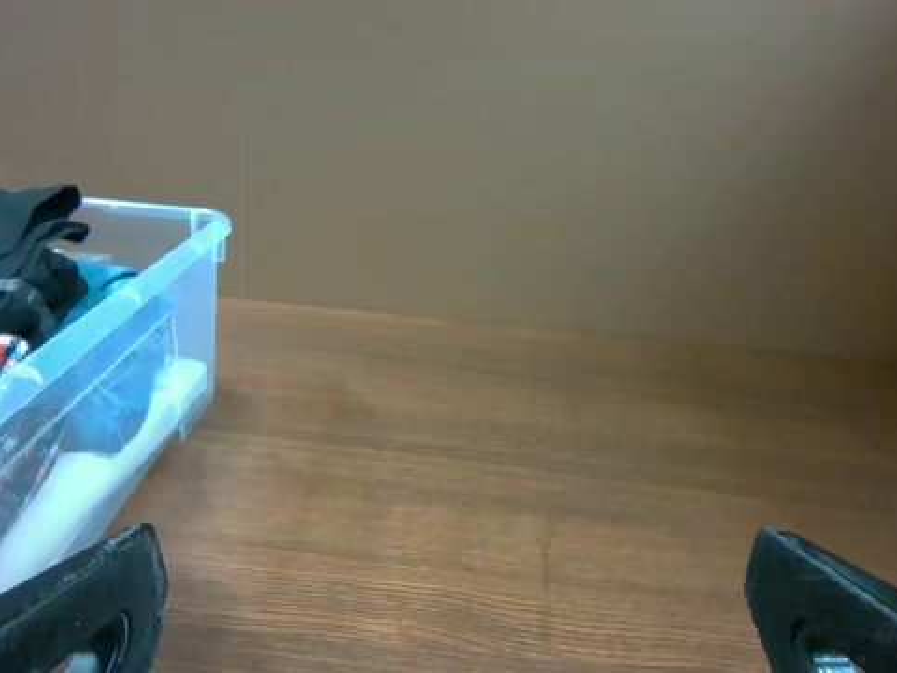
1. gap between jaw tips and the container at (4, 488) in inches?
9.4 in
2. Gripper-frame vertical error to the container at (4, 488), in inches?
down 3.4 in
